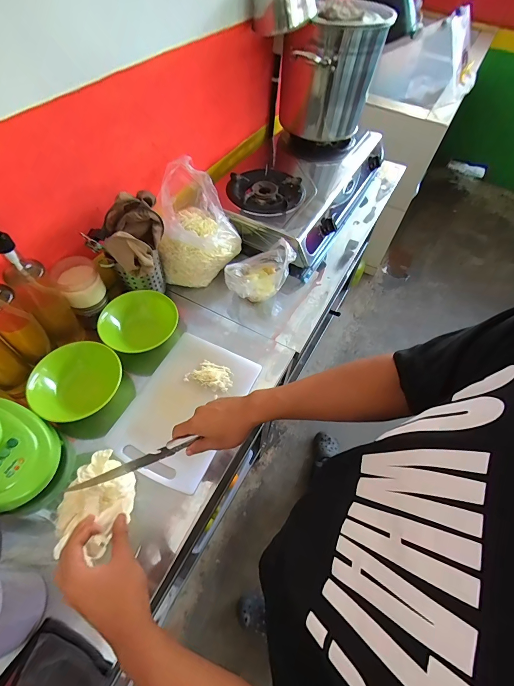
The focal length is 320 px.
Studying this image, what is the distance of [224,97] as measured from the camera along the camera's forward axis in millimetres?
969

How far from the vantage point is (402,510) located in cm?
27.5

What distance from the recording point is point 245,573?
45.12 inches

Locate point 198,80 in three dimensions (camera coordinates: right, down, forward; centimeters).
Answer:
(-16.4, -73.4, 89.5)

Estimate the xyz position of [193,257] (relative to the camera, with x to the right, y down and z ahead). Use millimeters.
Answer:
(-156, -209, 786)

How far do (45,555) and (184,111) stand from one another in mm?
1226

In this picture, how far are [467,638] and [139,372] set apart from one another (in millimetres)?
720

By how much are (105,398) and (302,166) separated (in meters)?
0.954

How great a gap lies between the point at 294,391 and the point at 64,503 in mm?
415

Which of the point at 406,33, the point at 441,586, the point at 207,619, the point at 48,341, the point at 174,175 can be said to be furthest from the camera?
the point at 406,33

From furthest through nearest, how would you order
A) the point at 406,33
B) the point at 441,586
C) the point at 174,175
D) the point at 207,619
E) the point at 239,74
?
the point at 406,33, the point at 207,619, the point at 239,74, the point at 174,175, the point at 441,586

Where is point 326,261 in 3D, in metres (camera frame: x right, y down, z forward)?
(0.224, -0.261, 1.026)

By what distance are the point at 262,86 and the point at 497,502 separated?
120.2 centimetres

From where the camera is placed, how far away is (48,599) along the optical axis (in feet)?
1.614

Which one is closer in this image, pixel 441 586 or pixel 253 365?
pixel 441 586

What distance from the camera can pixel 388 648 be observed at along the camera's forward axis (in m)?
0.228

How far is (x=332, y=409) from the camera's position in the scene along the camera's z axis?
45.7 cm

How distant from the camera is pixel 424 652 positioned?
202 mm

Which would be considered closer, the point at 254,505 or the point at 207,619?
the point at 207,619

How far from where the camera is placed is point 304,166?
108.1 centimetres

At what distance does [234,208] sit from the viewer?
873mm

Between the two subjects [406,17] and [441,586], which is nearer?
[441,586]

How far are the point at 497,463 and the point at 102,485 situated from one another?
0.537 m
